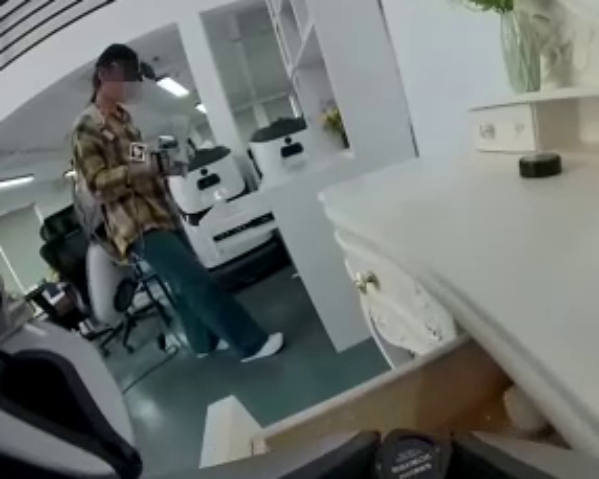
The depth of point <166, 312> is 287 centimetres.
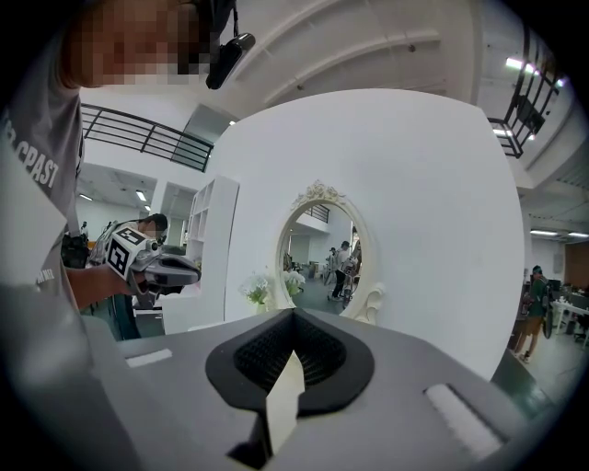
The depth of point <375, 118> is 53 centimetres.
